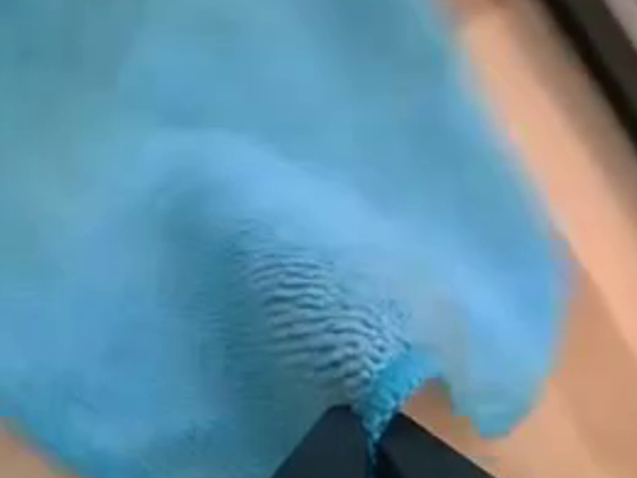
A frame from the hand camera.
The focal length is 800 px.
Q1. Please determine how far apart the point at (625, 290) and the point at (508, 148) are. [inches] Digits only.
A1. 3.2

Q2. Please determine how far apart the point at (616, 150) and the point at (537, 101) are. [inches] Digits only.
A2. 1.7

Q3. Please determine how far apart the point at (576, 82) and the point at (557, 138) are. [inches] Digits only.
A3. 1.2

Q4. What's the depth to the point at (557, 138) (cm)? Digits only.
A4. 36.1

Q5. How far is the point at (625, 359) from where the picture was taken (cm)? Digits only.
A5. 33.9

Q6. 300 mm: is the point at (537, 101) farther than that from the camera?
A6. Yes.

